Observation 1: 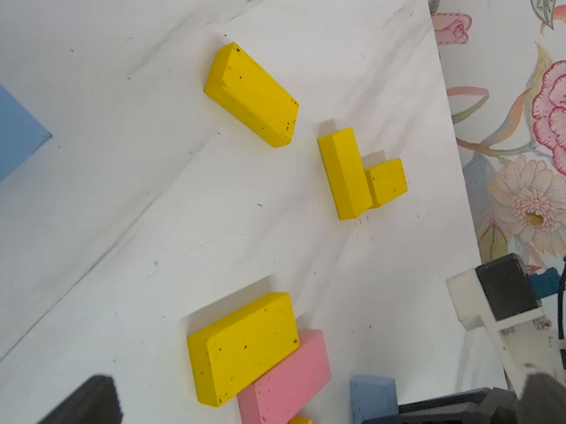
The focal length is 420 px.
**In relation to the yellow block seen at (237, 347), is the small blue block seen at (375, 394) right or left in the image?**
right

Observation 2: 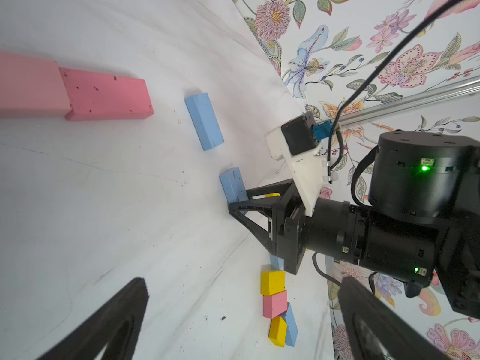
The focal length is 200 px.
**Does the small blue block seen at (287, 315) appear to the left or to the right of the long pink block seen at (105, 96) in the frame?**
right

